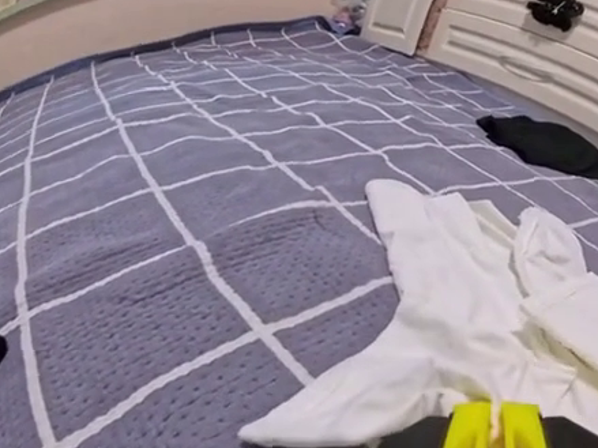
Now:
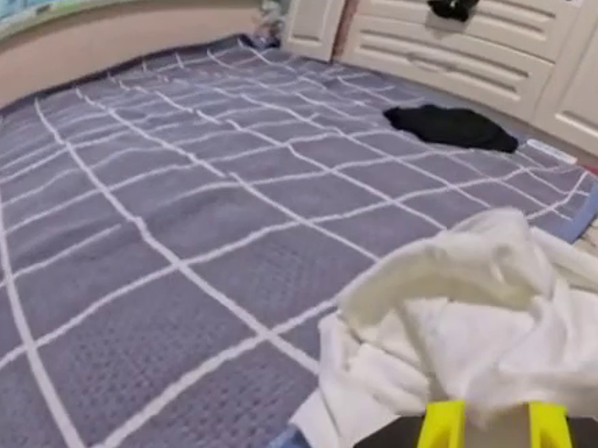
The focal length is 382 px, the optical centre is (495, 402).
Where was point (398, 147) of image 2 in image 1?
[501, 167]
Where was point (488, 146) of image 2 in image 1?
[589, 173]
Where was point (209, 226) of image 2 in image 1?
[294, 267]
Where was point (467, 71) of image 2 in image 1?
[564, 84]
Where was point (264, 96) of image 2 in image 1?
[347, 87]
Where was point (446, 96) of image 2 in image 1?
[538, 107]
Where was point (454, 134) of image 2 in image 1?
[555, 156]
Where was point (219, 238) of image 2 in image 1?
[311, 290]
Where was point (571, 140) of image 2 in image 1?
out of view
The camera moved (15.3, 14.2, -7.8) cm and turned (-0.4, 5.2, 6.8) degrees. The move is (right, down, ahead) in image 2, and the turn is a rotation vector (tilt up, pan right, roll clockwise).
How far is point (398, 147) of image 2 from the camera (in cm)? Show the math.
In image 1: (501, 167)
Lens distortion: too large to triangulate
Estimated depth ~ 97.2 cm
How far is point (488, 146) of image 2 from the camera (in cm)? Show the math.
In image 1: (589, 173)
Lens distortion: too large to triangulate
Estimated depth ~ 127.1 cm
